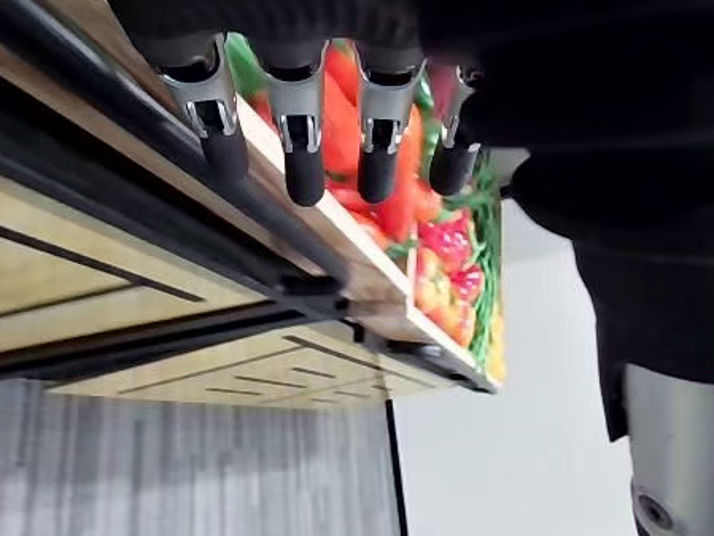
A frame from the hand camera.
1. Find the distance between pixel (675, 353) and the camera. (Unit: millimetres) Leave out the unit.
72
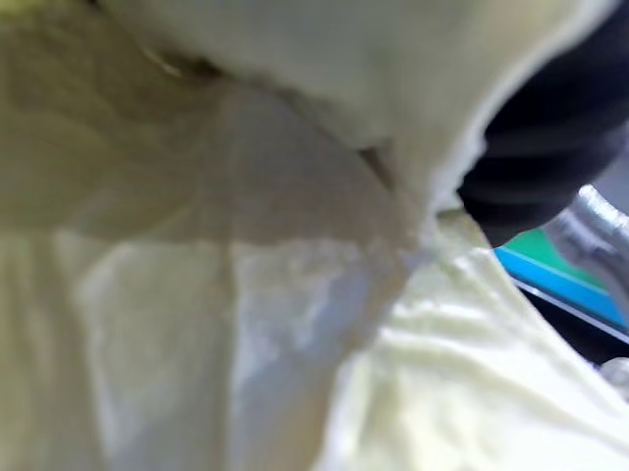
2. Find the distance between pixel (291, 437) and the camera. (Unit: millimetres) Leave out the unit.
66
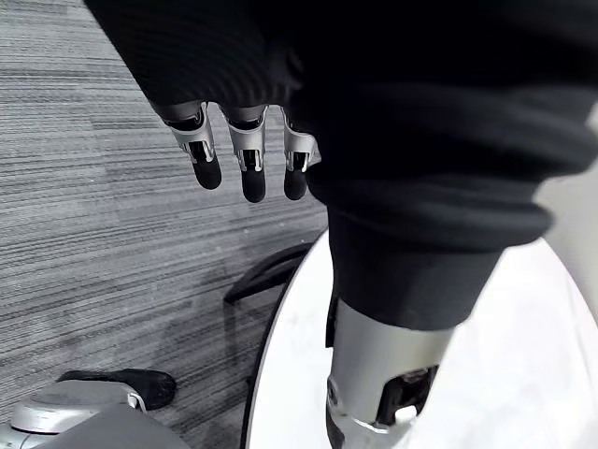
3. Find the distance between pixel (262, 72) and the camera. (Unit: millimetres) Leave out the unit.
68
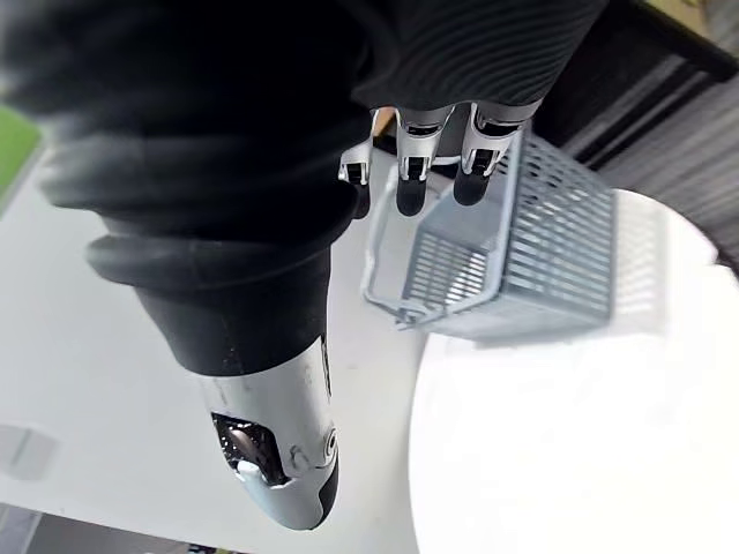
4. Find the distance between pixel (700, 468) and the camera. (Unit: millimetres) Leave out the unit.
311
